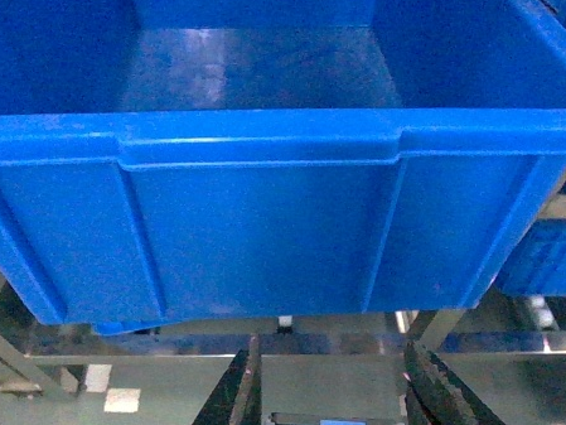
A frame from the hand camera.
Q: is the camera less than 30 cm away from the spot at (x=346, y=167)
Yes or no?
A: yes
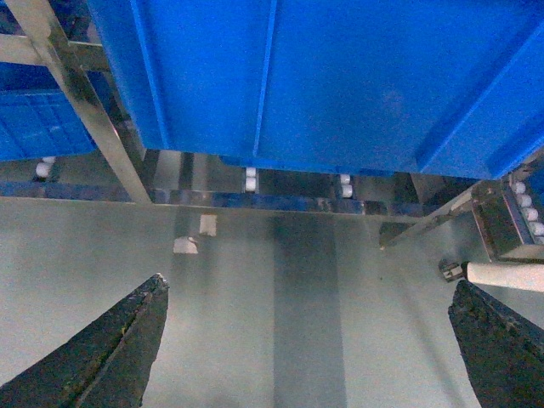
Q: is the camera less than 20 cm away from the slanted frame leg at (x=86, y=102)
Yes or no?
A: no
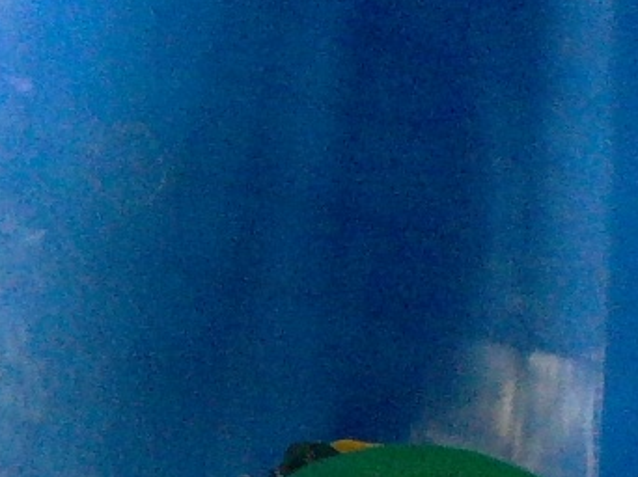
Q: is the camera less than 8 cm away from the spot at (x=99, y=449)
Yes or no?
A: no
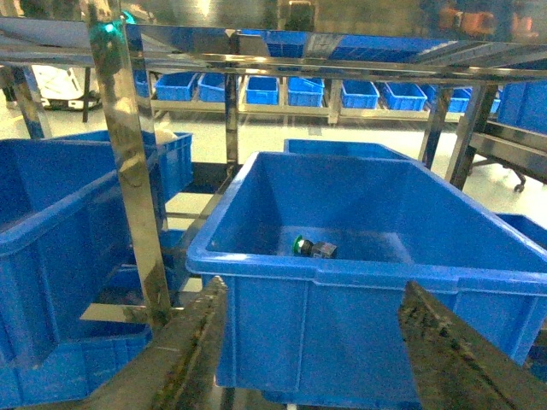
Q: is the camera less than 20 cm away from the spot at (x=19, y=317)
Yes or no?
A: no
